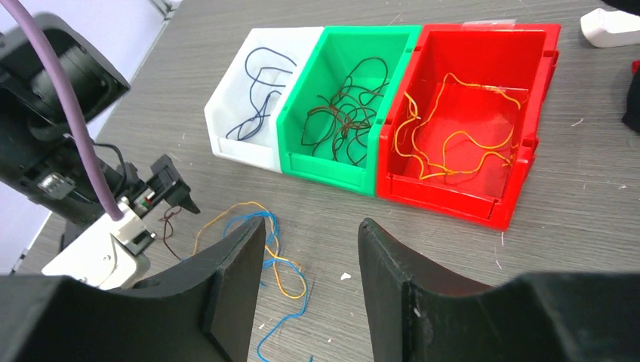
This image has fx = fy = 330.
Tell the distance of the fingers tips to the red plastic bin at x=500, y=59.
29.5 cm

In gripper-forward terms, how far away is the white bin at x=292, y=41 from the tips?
33.6 cm

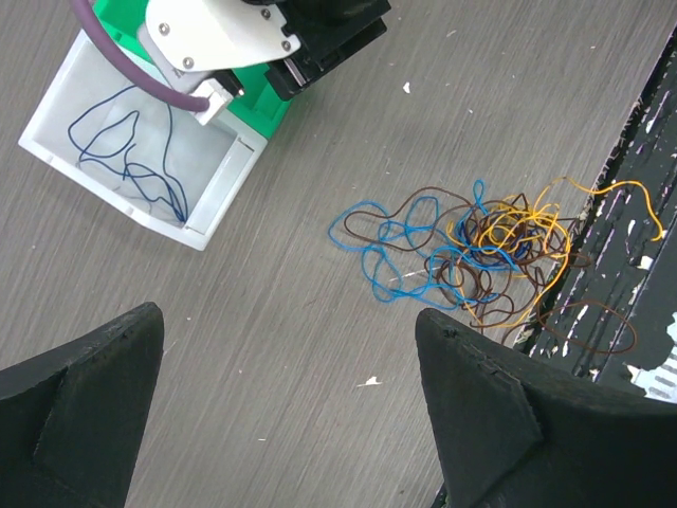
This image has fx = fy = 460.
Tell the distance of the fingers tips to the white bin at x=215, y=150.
33.7 cm

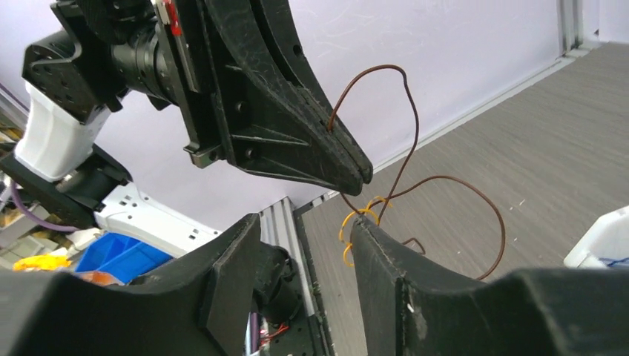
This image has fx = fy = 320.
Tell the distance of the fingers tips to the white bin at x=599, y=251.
35.6 cm

